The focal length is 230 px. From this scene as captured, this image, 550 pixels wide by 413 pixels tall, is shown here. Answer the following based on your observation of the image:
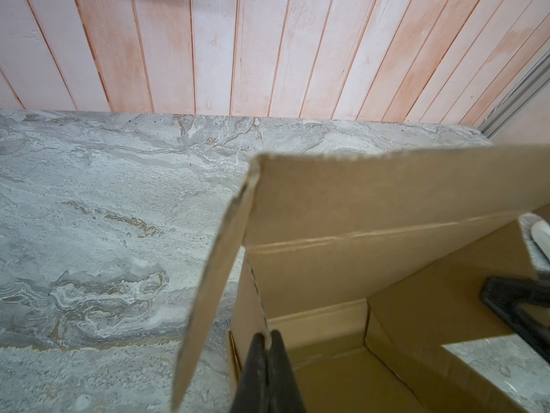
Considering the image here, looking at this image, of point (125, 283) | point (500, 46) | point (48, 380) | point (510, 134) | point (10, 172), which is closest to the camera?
point (48, 380)

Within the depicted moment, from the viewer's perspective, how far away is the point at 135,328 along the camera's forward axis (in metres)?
0.21

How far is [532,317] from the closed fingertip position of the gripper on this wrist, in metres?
0.14

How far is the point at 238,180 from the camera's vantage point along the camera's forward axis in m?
0.35

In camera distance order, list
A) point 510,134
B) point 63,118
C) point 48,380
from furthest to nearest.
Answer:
point 510,134, point 63,118, point 48,380

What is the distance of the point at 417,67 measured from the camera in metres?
0.49

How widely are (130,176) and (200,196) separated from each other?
0.325 ft

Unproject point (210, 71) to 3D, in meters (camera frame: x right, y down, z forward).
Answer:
(-0.109, -0.211, 0.390)

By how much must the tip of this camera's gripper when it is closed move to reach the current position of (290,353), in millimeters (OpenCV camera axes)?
(18, 66, 106)

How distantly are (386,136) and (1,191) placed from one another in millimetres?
638

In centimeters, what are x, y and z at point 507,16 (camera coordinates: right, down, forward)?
(44.1, -33.7, 46.9)

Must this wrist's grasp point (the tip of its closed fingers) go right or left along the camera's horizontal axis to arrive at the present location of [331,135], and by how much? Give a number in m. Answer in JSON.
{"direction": "right", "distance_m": 0.117}

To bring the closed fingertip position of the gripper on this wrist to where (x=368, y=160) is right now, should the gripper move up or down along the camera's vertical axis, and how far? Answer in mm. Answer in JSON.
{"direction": "up", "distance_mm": 63}

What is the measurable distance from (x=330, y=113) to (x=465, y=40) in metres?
0.28

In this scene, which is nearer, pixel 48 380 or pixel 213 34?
pixel 48 380

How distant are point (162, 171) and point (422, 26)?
510mm

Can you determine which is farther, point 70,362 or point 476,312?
point 70,362

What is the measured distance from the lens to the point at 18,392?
0.17 m

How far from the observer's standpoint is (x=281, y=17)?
1.199 ft

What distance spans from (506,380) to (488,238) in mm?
250

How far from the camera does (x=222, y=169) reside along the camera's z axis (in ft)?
1.18

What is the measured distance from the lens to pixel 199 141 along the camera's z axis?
1.259ft

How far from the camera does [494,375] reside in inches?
10.35

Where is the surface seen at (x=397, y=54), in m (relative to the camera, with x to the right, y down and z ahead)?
(0.235, -0.271, 0.461)

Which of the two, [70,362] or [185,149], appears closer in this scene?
[70,362]

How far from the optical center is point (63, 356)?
18.8 centimetres

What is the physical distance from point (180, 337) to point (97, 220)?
0.542 feet
